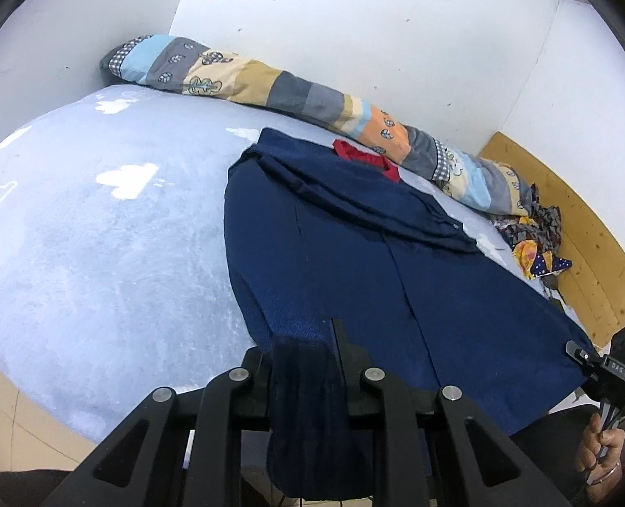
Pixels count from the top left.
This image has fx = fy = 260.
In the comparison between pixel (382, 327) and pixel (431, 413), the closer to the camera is pixel (431, 413).
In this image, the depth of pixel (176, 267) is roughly 8.1in.
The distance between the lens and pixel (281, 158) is 14.3in.
